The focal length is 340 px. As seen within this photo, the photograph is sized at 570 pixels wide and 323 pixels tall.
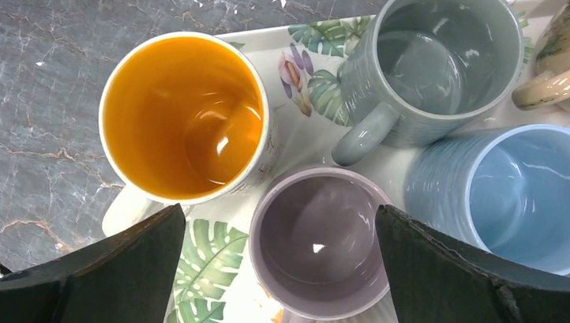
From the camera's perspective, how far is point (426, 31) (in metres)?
0.27

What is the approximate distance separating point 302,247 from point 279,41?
0.570ft

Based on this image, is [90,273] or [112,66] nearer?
[90,273]

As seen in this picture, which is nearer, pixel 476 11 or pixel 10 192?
pixel 476 11

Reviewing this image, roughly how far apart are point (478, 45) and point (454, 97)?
5.6cm

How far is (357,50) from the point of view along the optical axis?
0.24 metres

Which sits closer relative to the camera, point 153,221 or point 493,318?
point 493,318

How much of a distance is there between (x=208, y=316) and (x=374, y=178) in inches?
7.16

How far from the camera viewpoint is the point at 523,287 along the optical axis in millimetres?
60

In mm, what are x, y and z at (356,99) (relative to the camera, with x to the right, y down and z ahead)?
(53, -46, 254)

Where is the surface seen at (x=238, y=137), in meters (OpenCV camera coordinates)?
(-0.038, -0.019, 0.284)

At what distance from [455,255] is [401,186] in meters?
0.20

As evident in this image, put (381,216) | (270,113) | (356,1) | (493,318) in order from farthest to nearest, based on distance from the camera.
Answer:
1. (356,1)
2. (270,113)
3. (381,216)
4. (493,318)

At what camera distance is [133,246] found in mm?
98

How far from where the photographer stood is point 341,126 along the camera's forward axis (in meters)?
0.29

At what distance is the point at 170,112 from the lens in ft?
0.77

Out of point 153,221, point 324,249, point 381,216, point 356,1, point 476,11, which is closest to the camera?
point 153,221

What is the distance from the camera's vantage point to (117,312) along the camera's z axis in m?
0.09

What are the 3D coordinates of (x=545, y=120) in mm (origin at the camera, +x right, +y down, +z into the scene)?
(220, -35, 288)

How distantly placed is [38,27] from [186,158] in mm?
184

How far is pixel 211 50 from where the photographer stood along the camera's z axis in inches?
7.14

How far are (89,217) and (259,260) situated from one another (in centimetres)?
17.7

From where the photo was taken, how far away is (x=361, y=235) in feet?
0.92
